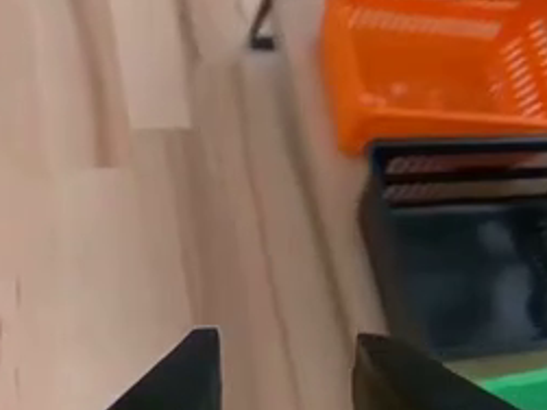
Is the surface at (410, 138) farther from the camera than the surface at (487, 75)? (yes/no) no
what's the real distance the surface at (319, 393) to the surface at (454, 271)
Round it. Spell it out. ten centimetres
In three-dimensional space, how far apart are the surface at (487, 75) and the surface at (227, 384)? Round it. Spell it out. twenty-seven centimetres
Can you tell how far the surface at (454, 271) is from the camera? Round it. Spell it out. forty centimetres
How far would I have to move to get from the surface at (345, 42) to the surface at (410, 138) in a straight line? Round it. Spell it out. six centimetres
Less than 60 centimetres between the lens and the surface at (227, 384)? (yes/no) yes
